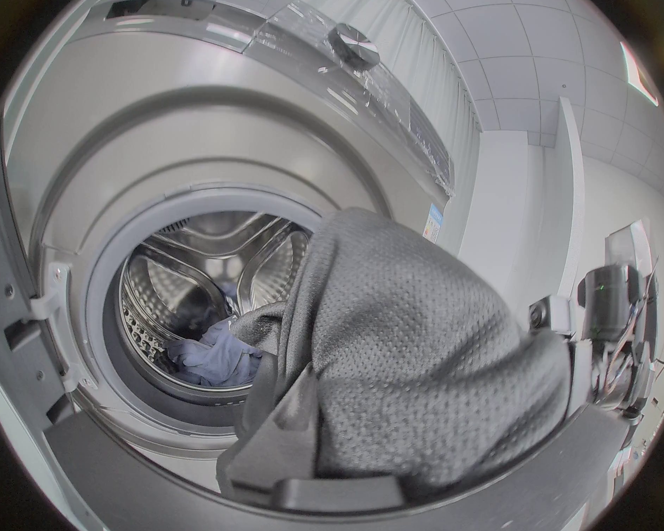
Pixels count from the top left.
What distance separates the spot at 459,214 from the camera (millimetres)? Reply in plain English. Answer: Roughly 1720 mm.
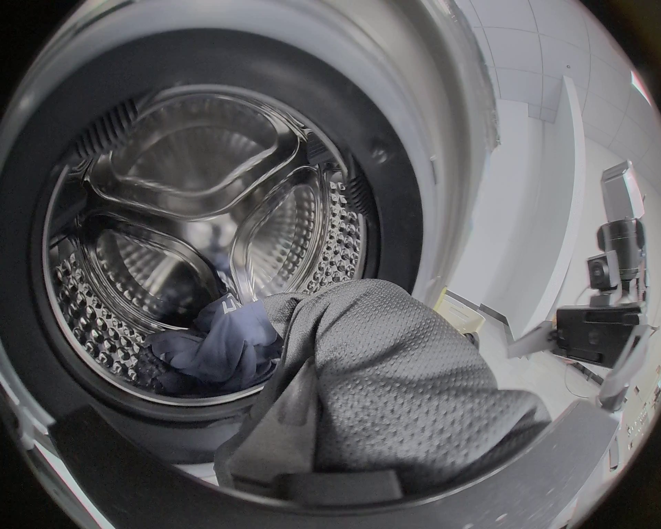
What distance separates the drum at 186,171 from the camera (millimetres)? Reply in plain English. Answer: Roughly 216 mm.
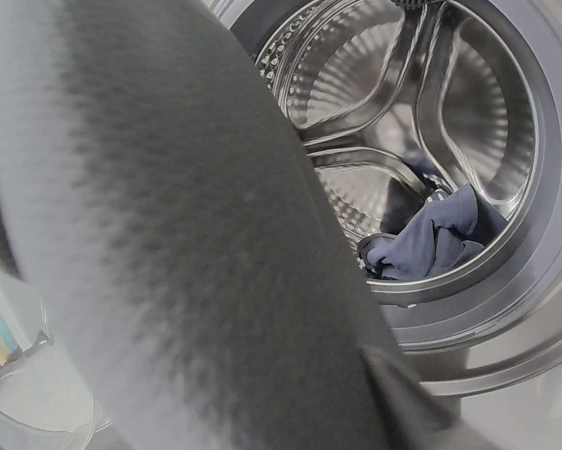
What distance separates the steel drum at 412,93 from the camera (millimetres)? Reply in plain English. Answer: Roughly 334 mm.
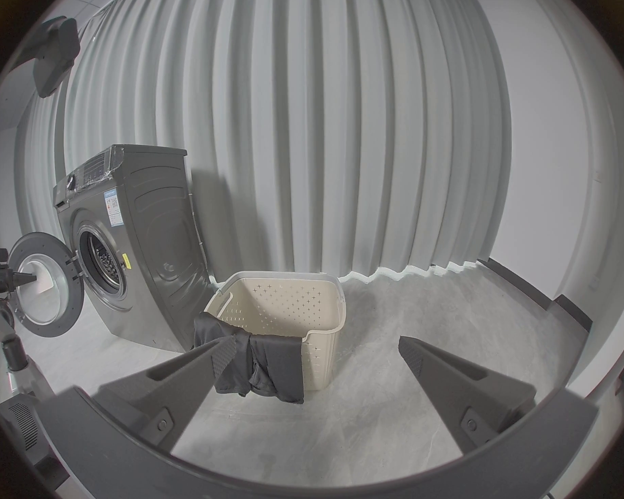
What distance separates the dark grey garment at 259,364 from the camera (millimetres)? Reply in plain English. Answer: Roughly 402 mm.
